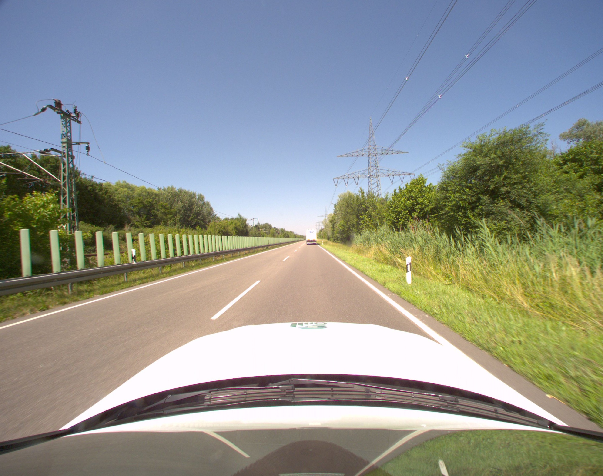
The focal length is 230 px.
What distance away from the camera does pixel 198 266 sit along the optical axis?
1331cm

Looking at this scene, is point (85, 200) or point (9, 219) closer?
point (9, 219)

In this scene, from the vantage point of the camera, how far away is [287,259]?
16.4m

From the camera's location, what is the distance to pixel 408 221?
16891mm

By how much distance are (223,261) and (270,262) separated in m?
4.01

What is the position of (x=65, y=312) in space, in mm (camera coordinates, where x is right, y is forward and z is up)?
(-5345, 5011, -1674)

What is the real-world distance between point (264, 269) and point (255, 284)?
371cm

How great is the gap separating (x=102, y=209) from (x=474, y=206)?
56.4 metres

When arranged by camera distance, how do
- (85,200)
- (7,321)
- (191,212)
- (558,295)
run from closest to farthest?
(558,295) < (7,321) < (85,200) < (191,212)

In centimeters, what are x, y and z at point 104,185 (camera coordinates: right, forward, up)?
(-4994, 5603, 1258)

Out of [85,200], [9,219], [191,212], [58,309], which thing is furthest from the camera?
[191,212]

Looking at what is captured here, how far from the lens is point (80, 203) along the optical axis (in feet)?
129

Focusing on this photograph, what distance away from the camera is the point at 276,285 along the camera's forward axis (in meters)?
7.44

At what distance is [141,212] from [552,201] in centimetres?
6938

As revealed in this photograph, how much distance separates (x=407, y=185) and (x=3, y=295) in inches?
835

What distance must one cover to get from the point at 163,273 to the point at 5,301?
5047 mm

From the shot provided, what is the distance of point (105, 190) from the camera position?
4668cm

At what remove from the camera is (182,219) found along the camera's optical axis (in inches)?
2832

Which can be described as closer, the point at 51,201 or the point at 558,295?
the point at 558,295

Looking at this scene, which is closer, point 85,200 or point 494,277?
point 494,277

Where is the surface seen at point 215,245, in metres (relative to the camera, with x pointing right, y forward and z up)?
(-6.90, 17.22, -0.68)

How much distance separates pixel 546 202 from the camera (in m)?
7.87

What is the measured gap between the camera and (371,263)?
11738 mm
